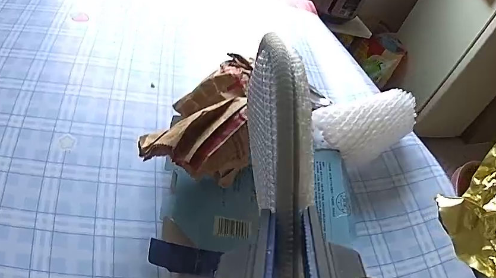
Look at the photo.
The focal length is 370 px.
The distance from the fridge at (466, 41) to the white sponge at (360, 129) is 55 in.
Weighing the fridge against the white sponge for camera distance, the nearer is the white sponge.
